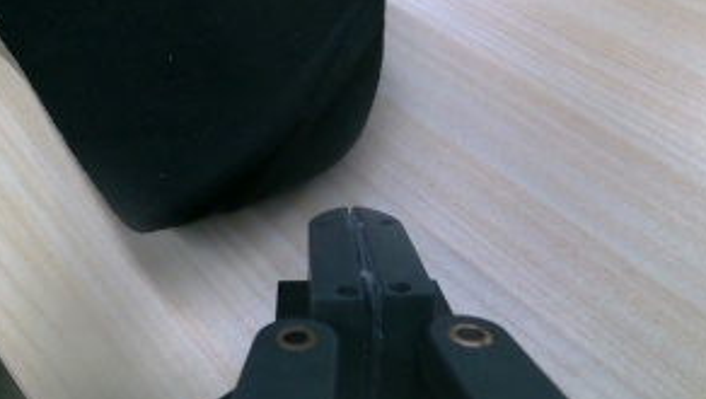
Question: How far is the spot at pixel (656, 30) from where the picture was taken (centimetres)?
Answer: Close to 14.9 centimetres.

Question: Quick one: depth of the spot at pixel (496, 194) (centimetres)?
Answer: Somewhere near 12.2 centimetres.

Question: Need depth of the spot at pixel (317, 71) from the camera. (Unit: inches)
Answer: 4.7 inches or so.

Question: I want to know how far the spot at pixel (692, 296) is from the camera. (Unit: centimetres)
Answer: Roughly 11.0 centimetres.

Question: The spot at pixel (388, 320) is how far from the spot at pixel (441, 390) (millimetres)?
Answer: Roughly 12 millimetres.

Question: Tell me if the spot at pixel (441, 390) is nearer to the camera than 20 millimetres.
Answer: no

